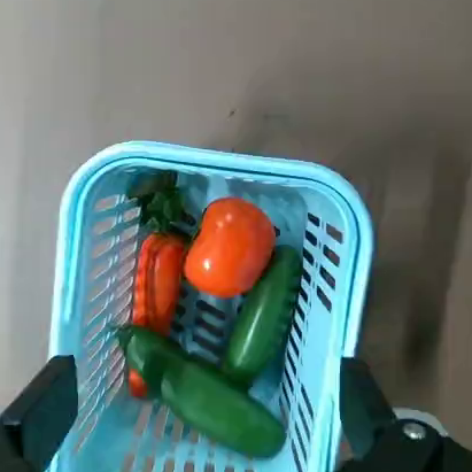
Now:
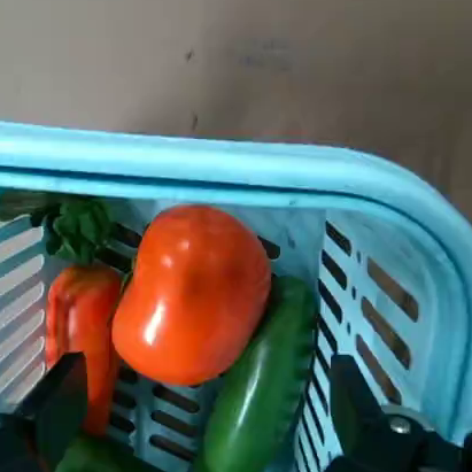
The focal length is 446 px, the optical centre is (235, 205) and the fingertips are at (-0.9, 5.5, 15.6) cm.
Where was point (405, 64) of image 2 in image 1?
[358, 122]
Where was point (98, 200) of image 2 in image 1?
[178, 192]
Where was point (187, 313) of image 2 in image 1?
[228, 252]
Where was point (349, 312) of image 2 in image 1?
[317, 257]
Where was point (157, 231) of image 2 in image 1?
[214, 208]
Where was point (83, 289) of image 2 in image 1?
[163, 245]
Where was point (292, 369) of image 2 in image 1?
[285, 300]
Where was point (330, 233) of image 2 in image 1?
[309, 218]
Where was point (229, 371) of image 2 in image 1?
[248, 294]
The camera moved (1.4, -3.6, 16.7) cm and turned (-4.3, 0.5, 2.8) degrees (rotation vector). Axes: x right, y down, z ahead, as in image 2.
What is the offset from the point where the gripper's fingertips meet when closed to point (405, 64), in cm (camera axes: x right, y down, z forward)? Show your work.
In image 1: (358, 122)
Lens distortion: small
Without the rotation = (358, 122) rotated by (4.3, -0.5, -2.8) degrees = (351, 81)
Parallax in x = 351 - 405 = -54 px
Pixels from centre = 351 - 235 = 116 px
Depth = (focal length × move right - pixels from centre × move ahead) / parallax = (446 × 1.4 - 116 × 16.7) / (-54) = (624.4 - 1937.2) / (-54) = -1312.8 / (-54) = 24.3 cm
Right of the camera = (x - centre x) × depth / focal length = (405 - 235) × 24.3 / 446 = 9.3 cm
Down from the camera = (y - centre y) × depth / focal length = (64 - 205) × 24.3 / 446 = -7.7 cm
From the fingertips = (right, down, depth) - fingertips = (9.3, -7.7, 24.3) - (-0.9, 5.5, 15.6) = (10.2, -13.2, 8.7) cm
Between the fingers? no
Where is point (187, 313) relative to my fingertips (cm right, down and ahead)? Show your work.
In image 1: (228, 252)
Lens distortion: small
Without the rotation = (228, 252) rotated by (4.3, -0.5, -2.8) degrees = (226, 219)
Parallax in y = 219 - 313 = -94 px
Pixels from centre = 219 - 205 = 14 px
Depth = (focal length × move down - pixels from centre × move ahead) / parallax = (446 × (-3.6) - 14 × 16.7) / (-94) = (-1605.6 - 233.8) / (-94) = -1839.4 / (-94) = 19.6 cm
Right of the camera = (x - centre x) × depth / focal length = (187 - 235) × 19.6 / 446 = -2.1 cm
Down from the camera = (y - centre y) × depth / focal length = (313 - 205) × 19.6 / 446 = 4.7 cm
From the fingertips = (right, down, depth) - fingertips = (-2.1, 4.7, 19.6) - (-0.9, 5.5, 15.6) = (-1.2, -0.8, 4.0) cm
Between the fingers? no
